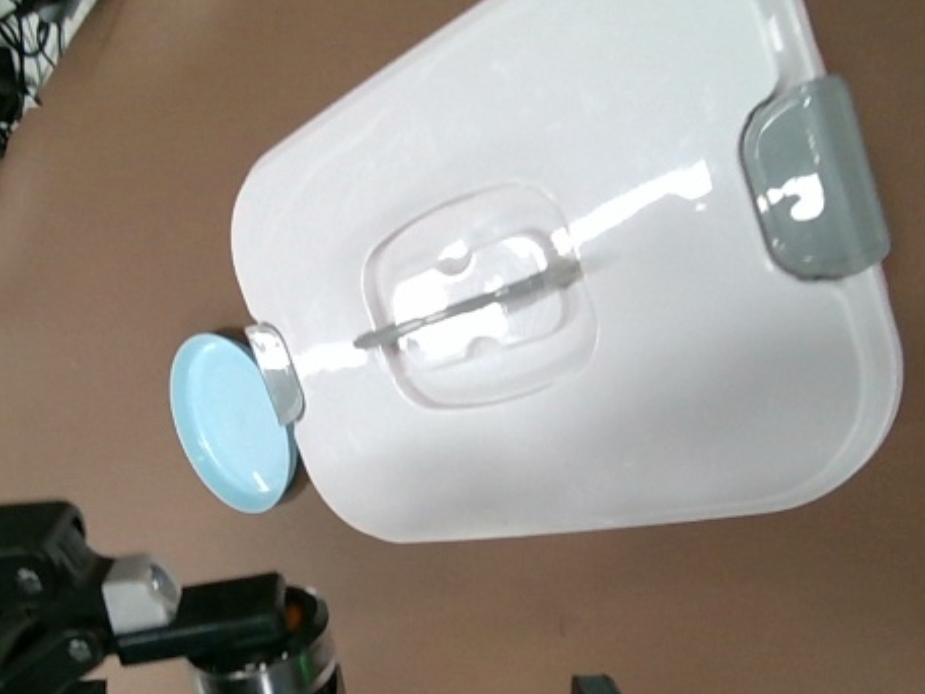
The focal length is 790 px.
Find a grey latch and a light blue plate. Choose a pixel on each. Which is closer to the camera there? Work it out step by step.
Grey latch: pixel (804, 149), depth ≈ 26.6 cm
Light blue plate: pixel (236, 443), depth ≈ 79.3 cm
Compare the depths: 26.6 < 79.3
Closer to the camera: grey latch
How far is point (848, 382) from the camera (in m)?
0.281
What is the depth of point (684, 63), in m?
0.285
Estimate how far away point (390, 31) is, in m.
0.542
